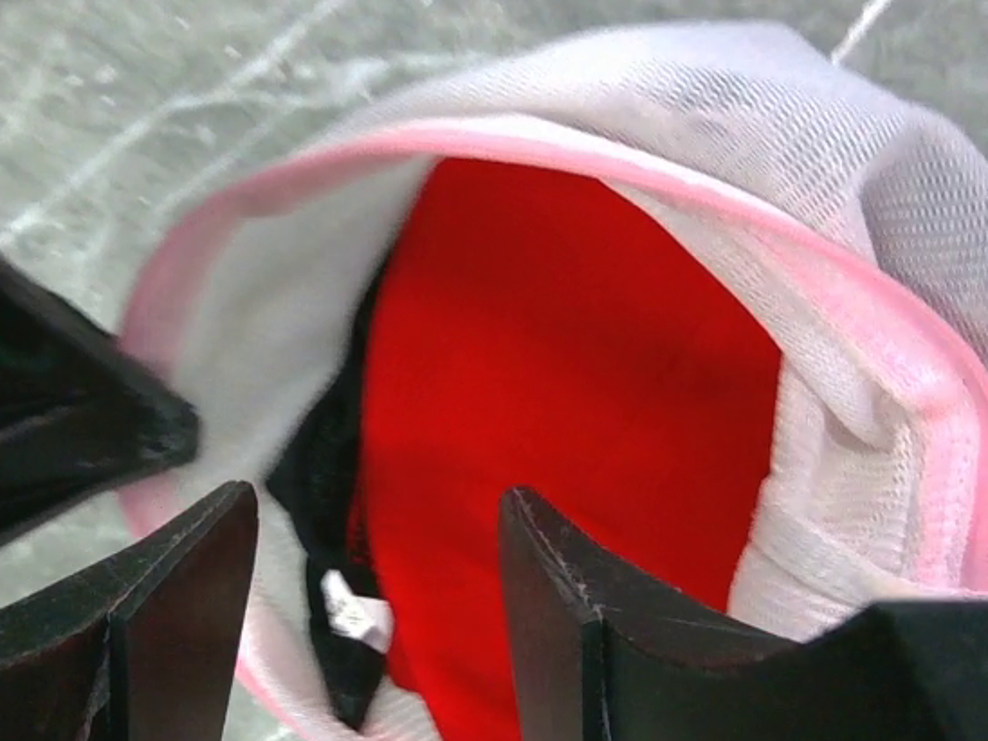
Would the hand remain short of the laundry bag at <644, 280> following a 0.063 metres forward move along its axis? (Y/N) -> N
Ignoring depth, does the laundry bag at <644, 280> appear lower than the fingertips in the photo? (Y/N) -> N
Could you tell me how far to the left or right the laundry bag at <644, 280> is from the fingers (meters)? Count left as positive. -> -0.06
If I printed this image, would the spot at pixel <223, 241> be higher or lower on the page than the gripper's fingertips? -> higher
